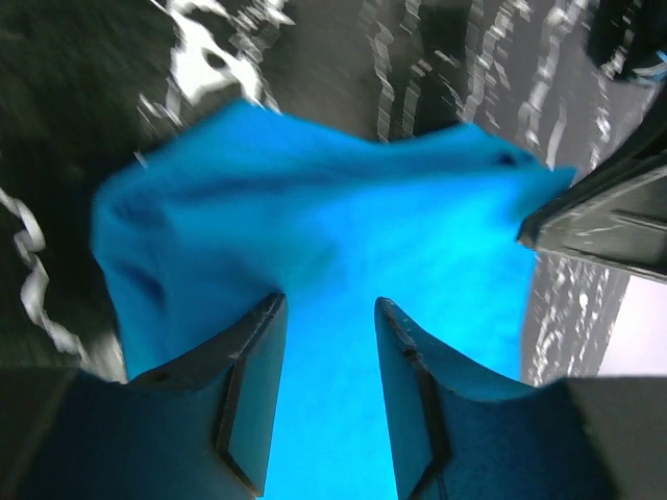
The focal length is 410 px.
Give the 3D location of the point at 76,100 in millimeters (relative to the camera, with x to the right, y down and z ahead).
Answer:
(-69, -41, 108)

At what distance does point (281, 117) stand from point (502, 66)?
5.91 inches

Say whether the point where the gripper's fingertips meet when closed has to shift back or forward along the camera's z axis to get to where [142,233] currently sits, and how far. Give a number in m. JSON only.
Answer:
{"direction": "back", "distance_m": 0.024}

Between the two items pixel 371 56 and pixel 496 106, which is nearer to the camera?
pixel 371 56

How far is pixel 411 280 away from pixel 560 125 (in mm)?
194

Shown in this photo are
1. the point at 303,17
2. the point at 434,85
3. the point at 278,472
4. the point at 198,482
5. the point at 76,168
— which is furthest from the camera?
the point at 434,85

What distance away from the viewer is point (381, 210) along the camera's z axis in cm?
17.8

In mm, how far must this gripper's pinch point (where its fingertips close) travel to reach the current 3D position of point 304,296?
11

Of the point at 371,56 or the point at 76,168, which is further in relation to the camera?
the point at 371,56

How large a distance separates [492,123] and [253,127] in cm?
15.7

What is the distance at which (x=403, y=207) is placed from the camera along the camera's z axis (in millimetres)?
186

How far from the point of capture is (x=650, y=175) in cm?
17.1

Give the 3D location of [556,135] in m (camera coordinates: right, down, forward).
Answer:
(0.161, -0.086, 0.294)

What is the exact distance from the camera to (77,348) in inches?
5.02

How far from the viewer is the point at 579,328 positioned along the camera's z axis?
49.2 cm

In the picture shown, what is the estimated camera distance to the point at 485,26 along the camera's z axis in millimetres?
206

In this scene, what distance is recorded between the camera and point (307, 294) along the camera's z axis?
15.4cm

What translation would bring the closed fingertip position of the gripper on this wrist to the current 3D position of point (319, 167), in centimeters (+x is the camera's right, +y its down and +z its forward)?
(-0.4, -5.4, 1.3)

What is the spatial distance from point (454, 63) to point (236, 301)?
0.156 metres

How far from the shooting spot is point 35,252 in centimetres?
11.2

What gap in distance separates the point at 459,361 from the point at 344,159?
10.5 centimetres

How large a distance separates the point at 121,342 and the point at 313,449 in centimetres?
9.2

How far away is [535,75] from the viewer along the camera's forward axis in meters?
0.251

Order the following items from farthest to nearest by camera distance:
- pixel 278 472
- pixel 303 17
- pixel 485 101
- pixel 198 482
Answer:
pixel 485 101 → pixel 278 472 → pixel 303 17 → pixel 198 482

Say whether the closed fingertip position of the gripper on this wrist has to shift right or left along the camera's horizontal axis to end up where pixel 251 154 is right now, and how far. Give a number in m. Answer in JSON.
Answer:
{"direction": "left", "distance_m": 0.028}

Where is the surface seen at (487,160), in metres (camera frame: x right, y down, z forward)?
(0.087, -0.053, 0.231)

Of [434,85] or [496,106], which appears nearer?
[434,85]
